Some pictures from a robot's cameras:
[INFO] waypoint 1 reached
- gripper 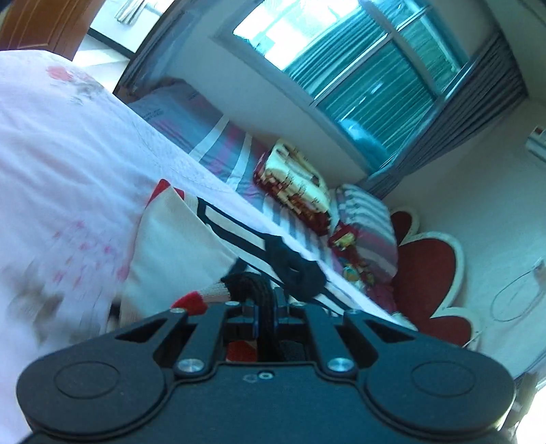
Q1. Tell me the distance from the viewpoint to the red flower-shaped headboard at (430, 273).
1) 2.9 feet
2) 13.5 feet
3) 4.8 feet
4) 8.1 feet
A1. 3

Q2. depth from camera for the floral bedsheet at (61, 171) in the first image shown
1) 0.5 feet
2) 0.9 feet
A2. 1

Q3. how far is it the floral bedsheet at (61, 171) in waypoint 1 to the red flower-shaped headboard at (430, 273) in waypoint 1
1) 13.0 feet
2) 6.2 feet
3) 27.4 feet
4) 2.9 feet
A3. 2

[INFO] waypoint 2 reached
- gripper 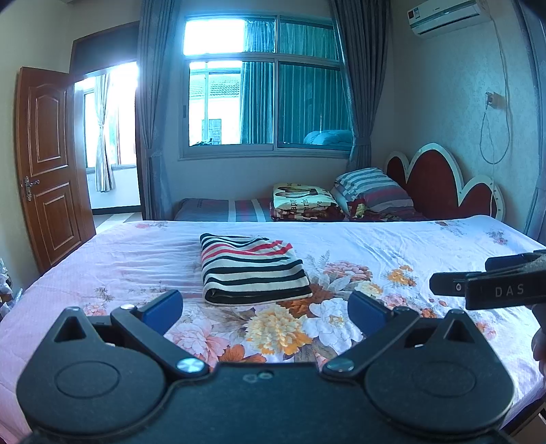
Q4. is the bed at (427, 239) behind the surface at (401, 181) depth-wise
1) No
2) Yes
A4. 1

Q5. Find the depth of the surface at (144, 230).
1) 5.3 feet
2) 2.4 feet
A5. 2

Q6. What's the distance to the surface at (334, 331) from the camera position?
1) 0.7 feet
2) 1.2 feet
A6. 2

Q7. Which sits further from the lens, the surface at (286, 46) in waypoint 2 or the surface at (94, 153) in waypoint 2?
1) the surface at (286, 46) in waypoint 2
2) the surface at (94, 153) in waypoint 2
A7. 2

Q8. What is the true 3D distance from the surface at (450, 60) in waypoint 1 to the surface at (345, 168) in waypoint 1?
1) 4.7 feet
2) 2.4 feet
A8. 1

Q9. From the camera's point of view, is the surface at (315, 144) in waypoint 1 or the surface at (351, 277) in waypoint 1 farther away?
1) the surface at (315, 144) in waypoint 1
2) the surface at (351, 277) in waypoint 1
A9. 1

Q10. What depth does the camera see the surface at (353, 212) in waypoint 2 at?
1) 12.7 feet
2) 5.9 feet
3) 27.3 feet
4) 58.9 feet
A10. 2

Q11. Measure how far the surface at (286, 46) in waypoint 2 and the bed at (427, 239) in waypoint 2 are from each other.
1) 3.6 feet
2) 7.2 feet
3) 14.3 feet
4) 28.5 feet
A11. 2

